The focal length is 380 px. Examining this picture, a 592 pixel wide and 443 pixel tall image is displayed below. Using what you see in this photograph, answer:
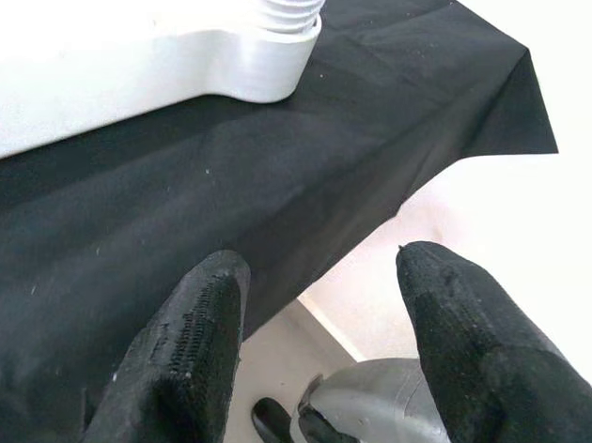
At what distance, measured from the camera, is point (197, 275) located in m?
0.08

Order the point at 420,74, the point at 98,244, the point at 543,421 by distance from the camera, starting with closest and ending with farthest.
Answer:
the point at 543,421 < the point at 98,244 < the point at 420,74

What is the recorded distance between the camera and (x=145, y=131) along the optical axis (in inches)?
7.77

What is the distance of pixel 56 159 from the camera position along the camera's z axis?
175mm

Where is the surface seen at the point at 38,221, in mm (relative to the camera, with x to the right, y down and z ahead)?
(-105, 0, 156)

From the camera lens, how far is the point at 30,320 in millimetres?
132

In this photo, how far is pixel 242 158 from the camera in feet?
0.67

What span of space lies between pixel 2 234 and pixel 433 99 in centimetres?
27.3

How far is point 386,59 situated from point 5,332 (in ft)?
0.95

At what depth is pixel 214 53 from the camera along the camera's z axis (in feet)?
0.66

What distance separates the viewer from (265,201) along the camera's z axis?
0.19m

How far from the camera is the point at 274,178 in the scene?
201 millimetres

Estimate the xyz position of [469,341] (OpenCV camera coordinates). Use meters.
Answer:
(0.029, 0.020, 0.064)

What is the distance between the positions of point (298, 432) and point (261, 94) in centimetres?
46.0

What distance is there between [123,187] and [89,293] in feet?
0.18

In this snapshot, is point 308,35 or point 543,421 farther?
point 308,35

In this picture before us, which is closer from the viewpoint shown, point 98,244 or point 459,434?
point 459,434

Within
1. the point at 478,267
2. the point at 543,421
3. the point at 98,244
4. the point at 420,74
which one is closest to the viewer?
the point at 543,421

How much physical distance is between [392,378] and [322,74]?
0.28m

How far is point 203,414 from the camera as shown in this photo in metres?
0.06

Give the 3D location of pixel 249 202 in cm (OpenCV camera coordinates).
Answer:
(-2.3, -0.9, 18.8)

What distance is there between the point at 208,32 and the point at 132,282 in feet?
0.41

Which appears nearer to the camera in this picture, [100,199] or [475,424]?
[475,424]
